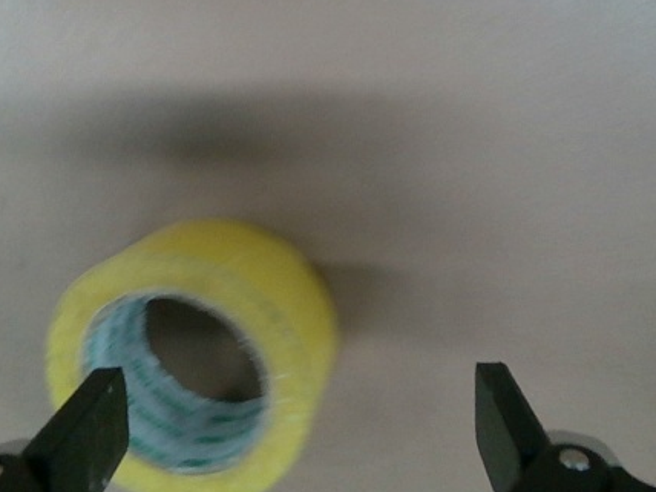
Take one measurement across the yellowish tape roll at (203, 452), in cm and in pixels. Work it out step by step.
Actual span: about 9.6 cm
Edges: (118, 255), (288, 468)
Span in the image = sqrt((288 - 118)^2 + (468 - 255)^2) = 273 px
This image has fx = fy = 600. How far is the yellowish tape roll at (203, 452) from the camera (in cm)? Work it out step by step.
Depth = focal length * actual span / span in the image = 600 * 9.6 / 273 = 21.1 cm
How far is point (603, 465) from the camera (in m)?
0.10
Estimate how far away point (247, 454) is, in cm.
21.0
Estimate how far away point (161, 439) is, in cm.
23.1
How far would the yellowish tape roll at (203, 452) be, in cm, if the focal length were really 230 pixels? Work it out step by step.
Depth = focal length * actual span / span in the image = 230 * 9.6 / 273 = 8.1 cm
